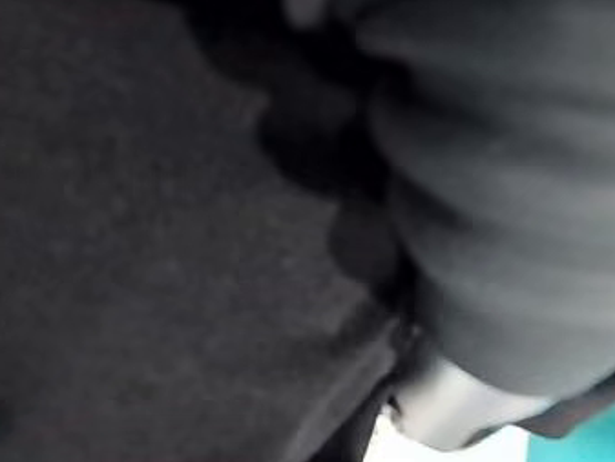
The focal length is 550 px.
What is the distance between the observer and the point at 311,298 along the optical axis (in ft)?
0.33

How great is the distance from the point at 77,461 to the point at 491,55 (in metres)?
0.10

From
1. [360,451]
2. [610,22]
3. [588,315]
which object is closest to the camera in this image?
[610,22]

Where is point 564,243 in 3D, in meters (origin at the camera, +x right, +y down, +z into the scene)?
(0.035, 0.002, 0.079)

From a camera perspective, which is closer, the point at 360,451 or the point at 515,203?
the point at 515,203

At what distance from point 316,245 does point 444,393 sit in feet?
0.13

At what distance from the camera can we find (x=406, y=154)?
0.08 m

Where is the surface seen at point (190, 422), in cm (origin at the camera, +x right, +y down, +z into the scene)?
(-2.2, 3.6, 9.9)

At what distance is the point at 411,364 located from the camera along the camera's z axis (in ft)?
0.36

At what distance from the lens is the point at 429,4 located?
0.223 ft

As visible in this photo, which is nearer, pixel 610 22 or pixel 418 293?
pixel 610 22

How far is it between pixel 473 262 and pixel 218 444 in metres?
0.06

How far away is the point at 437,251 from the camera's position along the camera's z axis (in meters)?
0.09

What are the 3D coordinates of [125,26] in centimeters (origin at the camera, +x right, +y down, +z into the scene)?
(-3.0, -3.3, 9.1)

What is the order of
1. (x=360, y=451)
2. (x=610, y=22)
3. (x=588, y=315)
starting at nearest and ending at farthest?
(x=610, y=22) < (x=588, y=315) < (x=360, y=451)

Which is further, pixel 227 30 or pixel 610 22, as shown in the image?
pixel 227 30

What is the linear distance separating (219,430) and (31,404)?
36 mm

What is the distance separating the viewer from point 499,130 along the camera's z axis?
72mm

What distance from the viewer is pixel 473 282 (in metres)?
0.09

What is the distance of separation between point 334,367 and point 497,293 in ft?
0.10

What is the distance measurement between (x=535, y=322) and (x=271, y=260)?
4.4cm

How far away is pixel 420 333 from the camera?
0.10 meters

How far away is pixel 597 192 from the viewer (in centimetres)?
7.4
